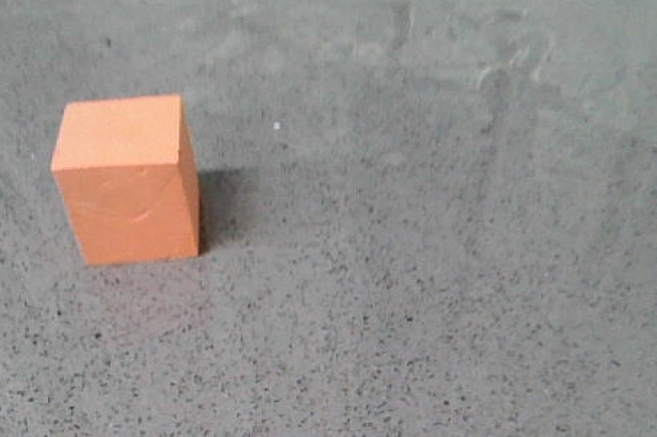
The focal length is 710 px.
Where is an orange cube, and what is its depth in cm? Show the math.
Pixel: (122, 164)
Edges: (118, 100), (131, 261)
Span in pixels = sqrt((131 - 118)^2 + (261 - 100)^2) = 162 px
True span: about 8.3 cm
Depth = focal length * true span / span in pixels = 710 * 8.3 / 162 = 36.4 cm
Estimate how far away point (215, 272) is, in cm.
37.0
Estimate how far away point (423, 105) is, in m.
0.460
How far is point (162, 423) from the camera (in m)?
0.308
